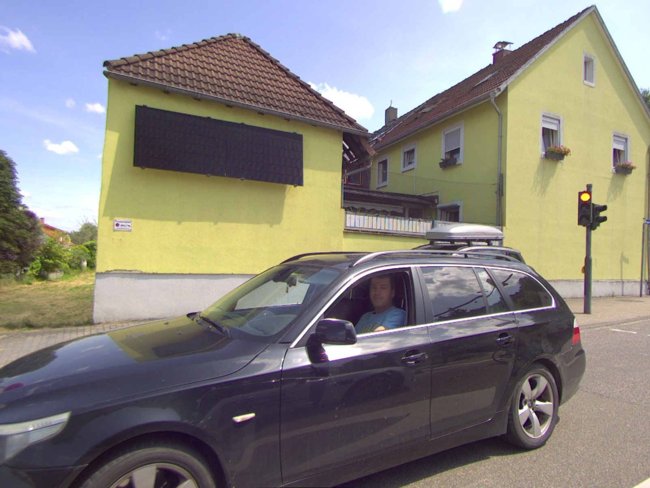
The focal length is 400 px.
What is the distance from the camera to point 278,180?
849 centimetres

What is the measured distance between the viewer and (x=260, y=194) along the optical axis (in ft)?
28.2

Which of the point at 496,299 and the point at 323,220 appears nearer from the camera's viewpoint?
the point at 496,299

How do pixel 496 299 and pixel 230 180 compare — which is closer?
pixel 496 299

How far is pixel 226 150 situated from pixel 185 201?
50.9 inches

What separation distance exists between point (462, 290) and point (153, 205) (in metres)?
6.34

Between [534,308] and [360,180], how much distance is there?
1741cm

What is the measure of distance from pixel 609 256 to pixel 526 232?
474cm

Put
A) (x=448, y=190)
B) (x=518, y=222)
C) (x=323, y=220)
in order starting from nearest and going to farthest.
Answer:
(x=323, y=220) → (x=518, y=222) → (x=448, y=190)

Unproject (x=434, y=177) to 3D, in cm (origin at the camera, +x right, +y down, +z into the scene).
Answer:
(417, -242, 1547)

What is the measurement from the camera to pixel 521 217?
42.0 feet

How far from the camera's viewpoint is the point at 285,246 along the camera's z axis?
29.2 ft

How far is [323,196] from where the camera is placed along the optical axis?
9.36 m

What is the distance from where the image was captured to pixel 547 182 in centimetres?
1336

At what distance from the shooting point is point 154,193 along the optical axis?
7.56 m

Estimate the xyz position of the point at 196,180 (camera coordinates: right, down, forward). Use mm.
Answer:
(-2581, -1217, 7934)

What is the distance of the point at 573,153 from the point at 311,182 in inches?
401

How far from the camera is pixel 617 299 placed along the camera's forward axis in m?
12.9

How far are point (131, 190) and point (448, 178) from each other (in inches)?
433

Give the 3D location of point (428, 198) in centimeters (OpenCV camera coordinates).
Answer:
(392, -164, 1537)

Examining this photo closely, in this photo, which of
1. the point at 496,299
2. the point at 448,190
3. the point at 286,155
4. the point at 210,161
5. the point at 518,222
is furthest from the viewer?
the point at 448,190

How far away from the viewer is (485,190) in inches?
512

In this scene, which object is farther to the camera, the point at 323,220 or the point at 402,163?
the point at 402,163
